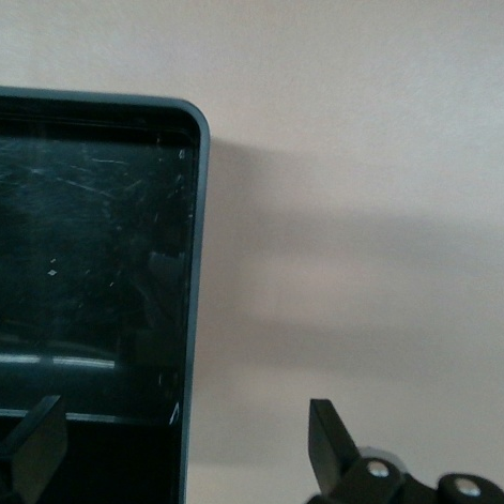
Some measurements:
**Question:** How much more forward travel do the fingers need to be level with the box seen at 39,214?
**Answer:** 11.8 centimeters

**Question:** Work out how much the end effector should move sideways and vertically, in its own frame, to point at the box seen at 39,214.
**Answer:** 10.6 centimeters to the left, 7.6 centimeters up

